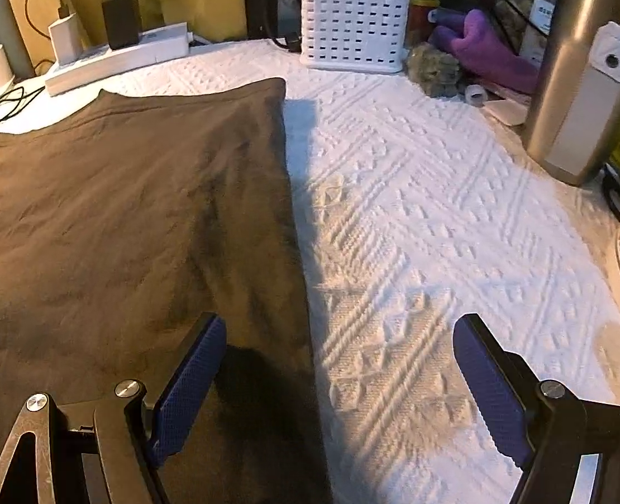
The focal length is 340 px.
> So how far away from us is point (430, 337) in this picture (inches)?
I'd say 5.4 inches.
> How far off is point (452, 447) from point (430, 337) (inches)?
Approximately 1.9 inches.
> Point (420, 138) further away than point (549, 196)? Return a boolean.
True
> Which is farther away in this picture, point (178, 57) or point (452, 447)?
point (178, 57)
> How far away does point (403, 205) sit from the point where this was shot (inches)?
Around 7.2 inches.
> How far away does point (418, 453) sit from the point where this was shot (inches)?
About 4.3 inches from the camera.
